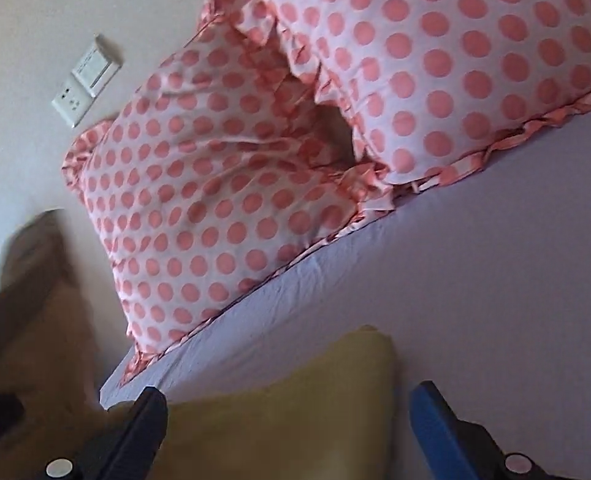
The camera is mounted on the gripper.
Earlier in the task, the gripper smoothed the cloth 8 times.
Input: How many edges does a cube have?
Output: Twelve edges
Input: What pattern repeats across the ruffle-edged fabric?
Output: It has darker pink polka dots on a pale pink background.
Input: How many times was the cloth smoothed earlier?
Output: The cloth was smoothed 8 times.
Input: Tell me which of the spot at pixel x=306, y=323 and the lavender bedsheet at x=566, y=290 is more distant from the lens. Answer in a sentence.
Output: The spot at pixel x=306, y=323 is the more distant one.
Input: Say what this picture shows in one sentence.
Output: A gripper is close to an olive-tan piece of cloth on a bed with two polka-dot pillows.
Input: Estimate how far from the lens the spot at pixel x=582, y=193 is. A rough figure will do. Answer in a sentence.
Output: It's 20 cm away.
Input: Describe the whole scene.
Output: The view is tilted and looks across a bed covered with a plain greyish-lavender sheet, with two ruffled, dotted pink pillows at the far side. An olive-tan cloth lies in the foreground near the dark tips of a gripper. A pale wall with a white switch or outlet plate is behind the bed.
